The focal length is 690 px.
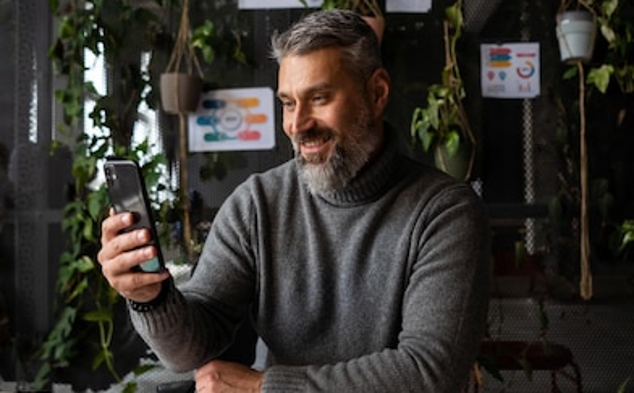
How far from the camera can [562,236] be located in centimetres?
266

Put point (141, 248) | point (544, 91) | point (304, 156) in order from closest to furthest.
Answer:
point (141, 248) < point (304, 156) < point (544, 91)

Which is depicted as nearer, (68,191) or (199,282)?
(199,282)

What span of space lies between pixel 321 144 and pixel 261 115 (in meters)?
1.10

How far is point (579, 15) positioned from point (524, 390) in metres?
1.43

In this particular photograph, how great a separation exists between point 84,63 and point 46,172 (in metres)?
0.49

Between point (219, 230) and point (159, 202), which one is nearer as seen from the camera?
point (219, 230)

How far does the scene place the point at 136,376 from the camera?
2.79 metres

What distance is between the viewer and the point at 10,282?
9.51 ft

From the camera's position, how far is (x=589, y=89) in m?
2.63

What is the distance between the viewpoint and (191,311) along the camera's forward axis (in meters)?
1.52

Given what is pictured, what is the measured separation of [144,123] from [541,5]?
1.62m

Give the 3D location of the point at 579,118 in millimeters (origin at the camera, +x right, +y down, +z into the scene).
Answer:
(1000, -295, 2639)

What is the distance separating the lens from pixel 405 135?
2.68 meters

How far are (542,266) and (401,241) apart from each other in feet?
4.13

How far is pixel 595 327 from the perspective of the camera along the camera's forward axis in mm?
2665

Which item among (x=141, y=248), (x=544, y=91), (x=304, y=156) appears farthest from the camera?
(x=544, y=91)

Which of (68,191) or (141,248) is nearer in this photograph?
(141,248)

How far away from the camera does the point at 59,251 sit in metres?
2.88

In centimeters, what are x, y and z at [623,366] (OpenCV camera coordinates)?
(118, 66, 267)

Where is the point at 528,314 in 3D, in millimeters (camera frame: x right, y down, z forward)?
(817, 457, 2675)

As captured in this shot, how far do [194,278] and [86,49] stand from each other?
1467 millimetres

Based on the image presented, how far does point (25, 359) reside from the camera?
2.85 metres
